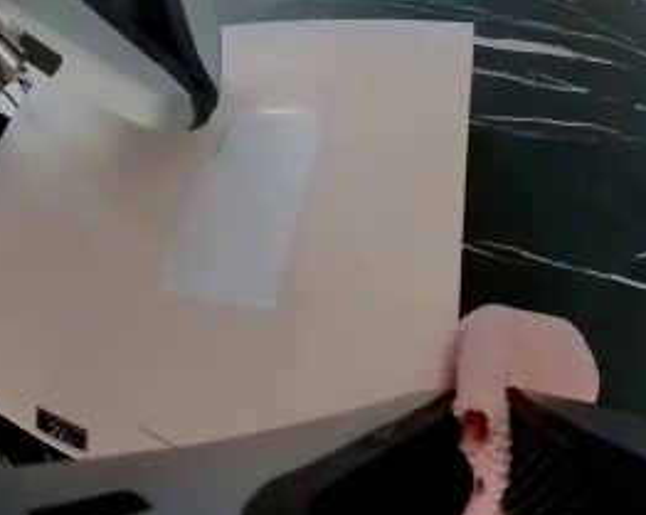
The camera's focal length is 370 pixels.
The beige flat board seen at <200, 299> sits 16.1 cm from the camera.
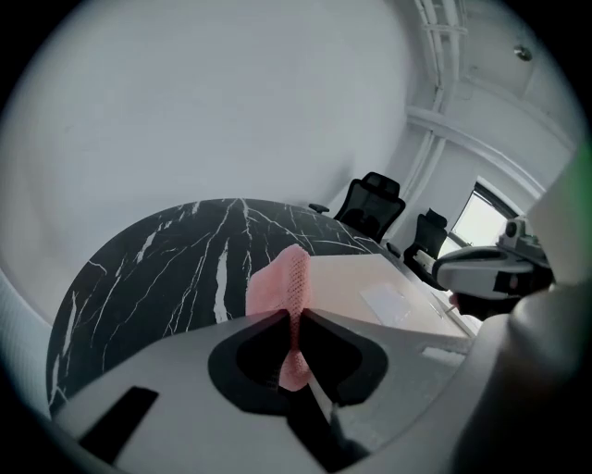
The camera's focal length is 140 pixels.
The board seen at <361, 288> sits 16.6 cm from the camera.
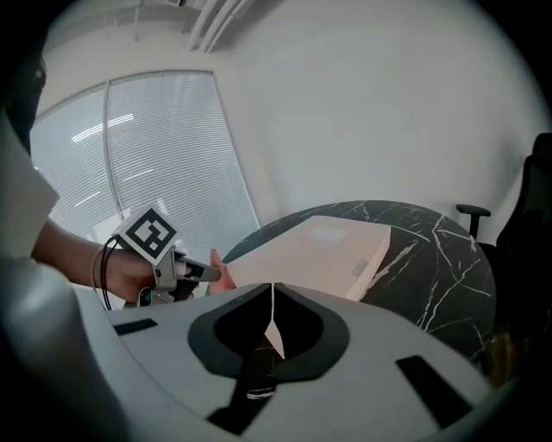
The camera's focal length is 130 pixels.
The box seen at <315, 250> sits 25.4 cm from the camera.
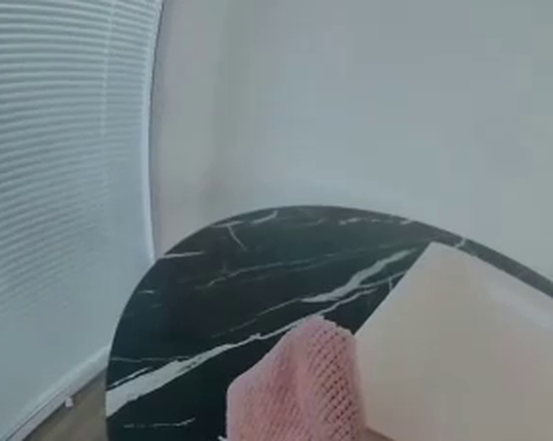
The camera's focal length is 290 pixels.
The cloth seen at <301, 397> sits 9.3 cm from the camera.
